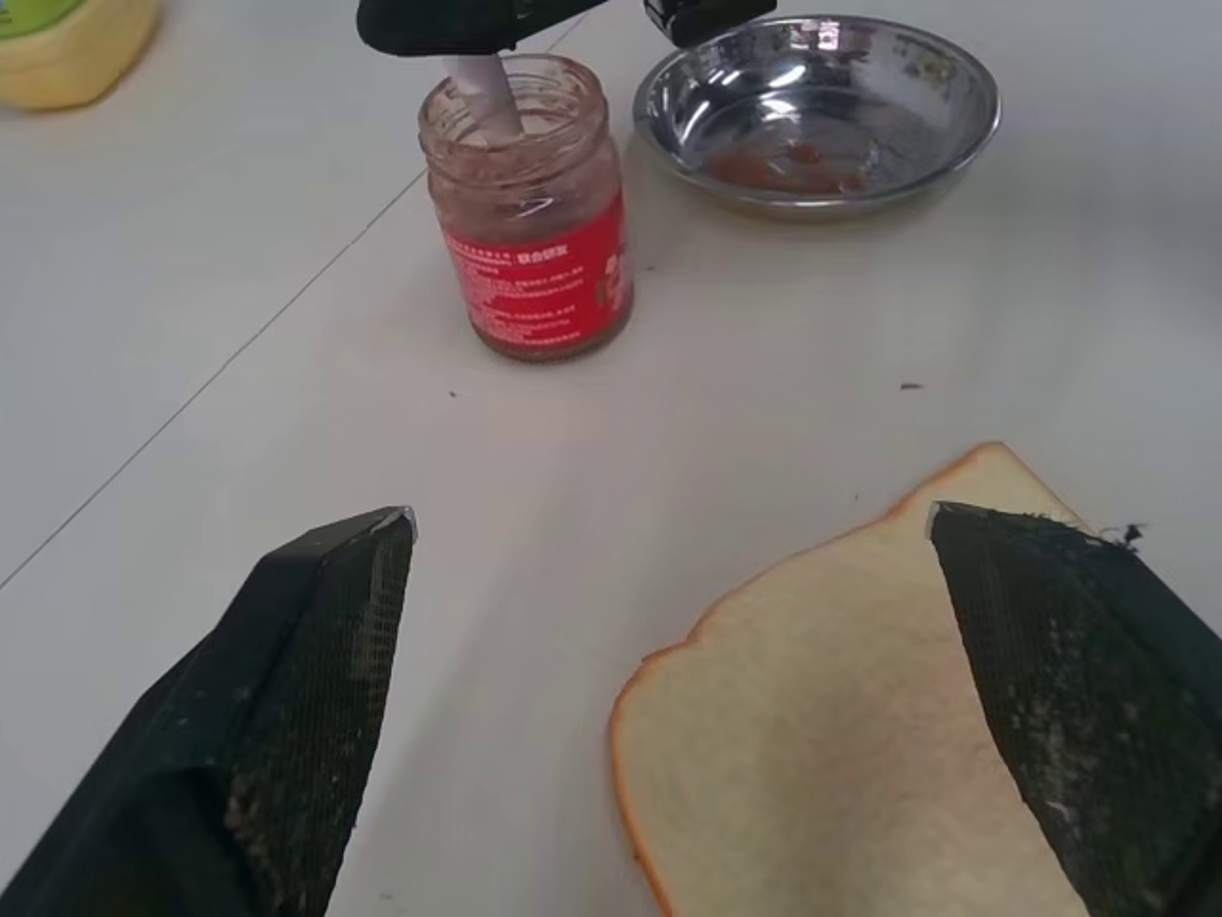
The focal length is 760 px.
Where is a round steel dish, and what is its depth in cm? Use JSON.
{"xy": [818, 111], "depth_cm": 33.0}
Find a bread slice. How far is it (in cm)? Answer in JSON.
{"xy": [860, 747], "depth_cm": 17.1}
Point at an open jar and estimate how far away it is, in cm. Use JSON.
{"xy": [529, 213], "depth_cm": 20.9}
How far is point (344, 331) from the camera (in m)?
0.281
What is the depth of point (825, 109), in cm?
33.0
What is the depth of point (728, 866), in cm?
15.9
